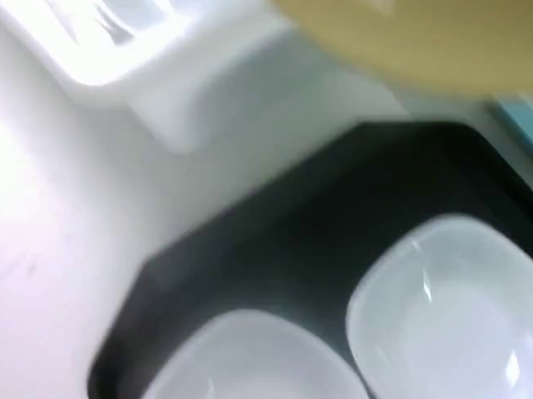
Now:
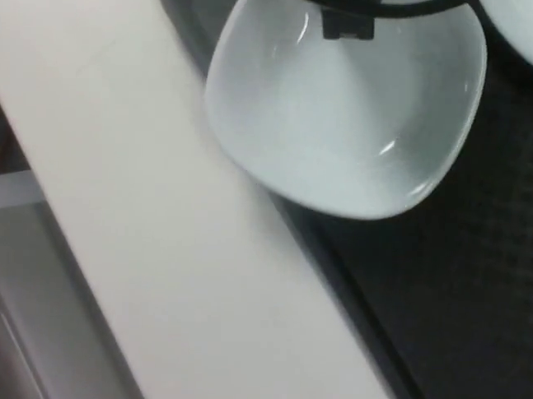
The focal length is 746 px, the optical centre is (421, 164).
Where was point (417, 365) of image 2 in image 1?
out of view
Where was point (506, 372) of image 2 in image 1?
out of view
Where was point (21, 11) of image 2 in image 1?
out of view
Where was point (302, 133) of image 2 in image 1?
out of view
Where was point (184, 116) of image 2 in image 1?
out of view
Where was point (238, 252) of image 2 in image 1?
out of view
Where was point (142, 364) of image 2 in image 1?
out of view
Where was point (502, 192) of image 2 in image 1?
out of view
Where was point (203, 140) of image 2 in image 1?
out of view
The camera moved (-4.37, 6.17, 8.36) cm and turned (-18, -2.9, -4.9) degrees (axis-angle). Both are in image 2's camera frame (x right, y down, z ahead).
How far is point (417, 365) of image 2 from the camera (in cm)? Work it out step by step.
Same point in image 1: out of view, so can't triangulate
Estimated depth ≈ 36.8 cm
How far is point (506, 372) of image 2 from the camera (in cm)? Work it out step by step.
Same point in image 1: out of view, so can't triangulate
Estimated depth ≈ 36.8 cm
